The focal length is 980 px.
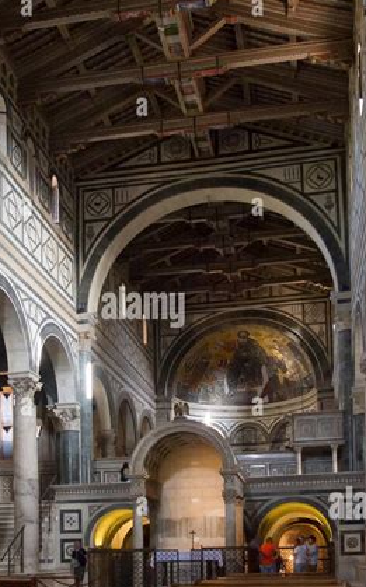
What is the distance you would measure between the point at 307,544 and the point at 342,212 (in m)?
11.2

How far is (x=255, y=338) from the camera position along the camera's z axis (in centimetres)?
4431

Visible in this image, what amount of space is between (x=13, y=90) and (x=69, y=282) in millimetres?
6620

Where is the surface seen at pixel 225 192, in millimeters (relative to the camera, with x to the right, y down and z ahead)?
(1281, -3082, 30150)

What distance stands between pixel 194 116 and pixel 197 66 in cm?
293

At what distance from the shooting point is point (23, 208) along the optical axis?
24.5 meters

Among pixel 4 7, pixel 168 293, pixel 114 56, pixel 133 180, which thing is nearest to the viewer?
pixel 4 7

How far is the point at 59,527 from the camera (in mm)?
25263

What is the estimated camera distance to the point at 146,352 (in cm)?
4165

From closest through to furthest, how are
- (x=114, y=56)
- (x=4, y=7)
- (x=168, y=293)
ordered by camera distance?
(x=4, y=7)
(x=114, y=56)
(x=168, y=293)

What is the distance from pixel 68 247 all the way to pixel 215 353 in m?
17.0

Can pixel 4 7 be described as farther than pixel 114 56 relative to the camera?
No

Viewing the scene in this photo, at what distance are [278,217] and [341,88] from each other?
9233mm

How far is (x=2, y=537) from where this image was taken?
25403mm

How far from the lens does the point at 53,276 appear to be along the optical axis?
1067 inches

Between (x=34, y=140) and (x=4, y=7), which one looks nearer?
(x=4, y=7)

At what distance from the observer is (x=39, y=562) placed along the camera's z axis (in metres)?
25.1

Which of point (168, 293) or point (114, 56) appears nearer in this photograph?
point (114, 56)

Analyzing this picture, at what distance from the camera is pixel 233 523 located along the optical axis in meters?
23.8

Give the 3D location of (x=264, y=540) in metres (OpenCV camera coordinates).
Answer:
(2.29, 6.94, 27.25)

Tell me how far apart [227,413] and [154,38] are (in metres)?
22.8

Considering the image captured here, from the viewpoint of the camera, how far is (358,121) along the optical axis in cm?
2148

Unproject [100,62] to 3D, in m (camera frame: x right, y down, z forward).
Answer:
(-2.17, -6.04, 25.79)
